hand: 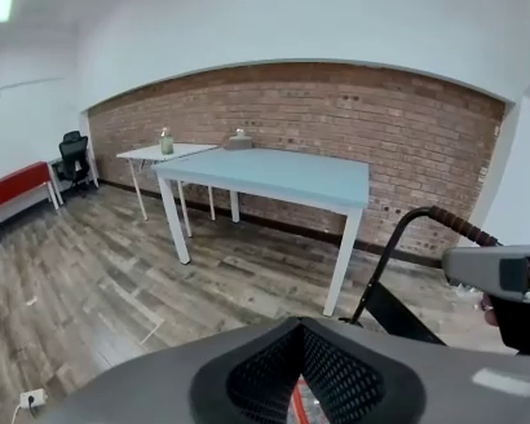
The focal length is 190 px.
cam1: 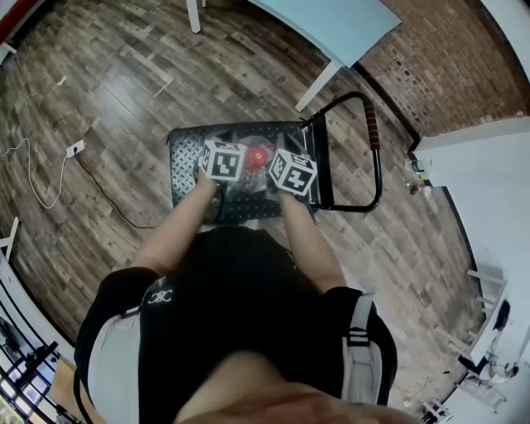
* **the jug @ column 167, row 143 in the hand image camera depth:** 1.4 m
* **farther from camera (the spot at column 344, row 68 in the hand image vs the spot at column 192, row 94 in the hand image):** The spot at column 192, row 94 in the hand image
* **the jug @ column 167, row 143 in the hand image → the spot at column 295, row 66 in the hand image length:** 1.1 m
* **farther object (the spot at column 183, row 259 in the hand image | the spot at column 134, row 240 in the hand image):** The spot at column 134, row 240 in the hand image
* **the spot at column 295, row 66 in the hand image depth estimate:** 1.2 m
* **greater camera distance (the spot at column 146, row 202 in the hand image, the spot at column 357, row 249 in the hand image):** The spot at column 146, row 202 in the hand image
